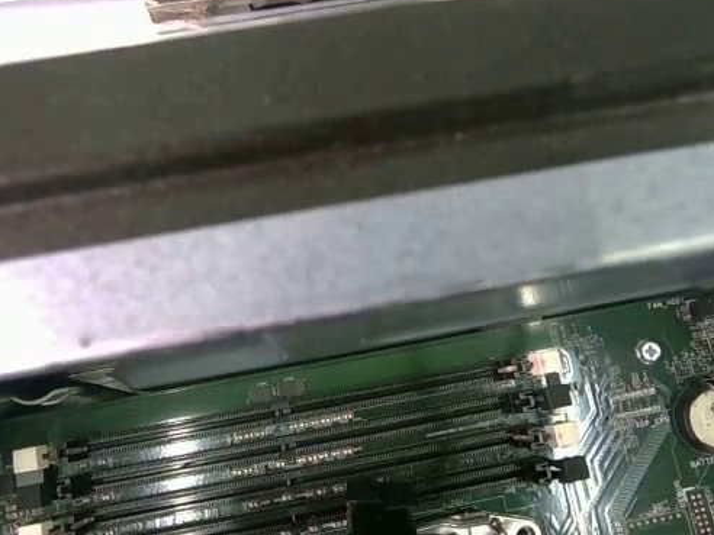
[request] I need to know which of the spot at pixel (116,34) and the spot at pixel (607,508) is farther from the camera.
[reply] the spot at pixel (116,34)
[request] I need to know which of the spot at pixel (617,400) and the spot at pixel (228,247) is farther from the camera.
[reply] the spot at pixel (617,400)
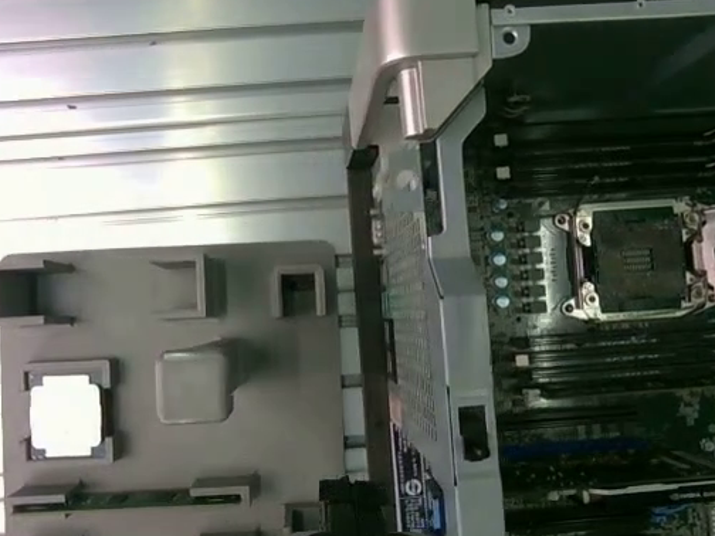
[request] I need to know which of the spot at pixel (406,47) and the spot at pixel (107,20) is farther from the camera.
[reply] the spot at pixel (107,20)
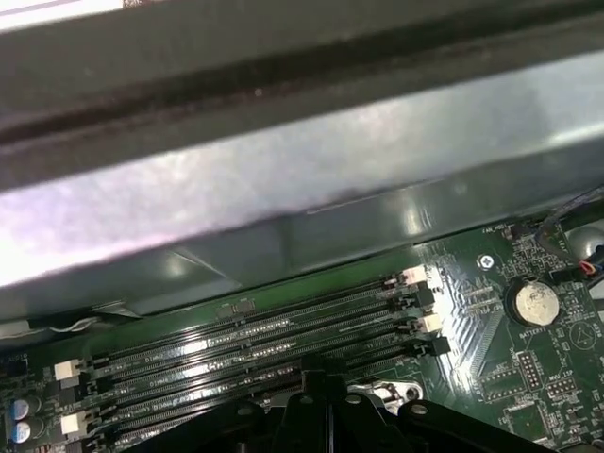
[request] I need to know which of the spot at pixel (372,426) and the spot at pixel (78,424) is farther from the camera.
[reply] the spot at pixel (78,424)
